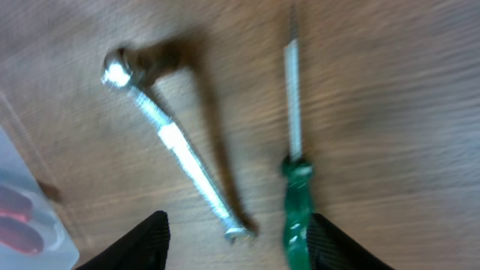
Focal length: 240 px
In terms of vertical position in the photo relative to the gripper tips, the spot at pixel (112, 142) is further up.
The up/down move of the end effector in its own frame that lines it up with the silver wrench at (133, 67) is 57 millimetres up.
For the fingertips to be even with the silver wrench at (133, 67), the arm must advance 16 millimetres.
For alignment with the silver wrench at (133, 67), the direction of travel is left.
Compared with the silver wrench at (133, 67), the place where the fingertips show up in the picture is lower.
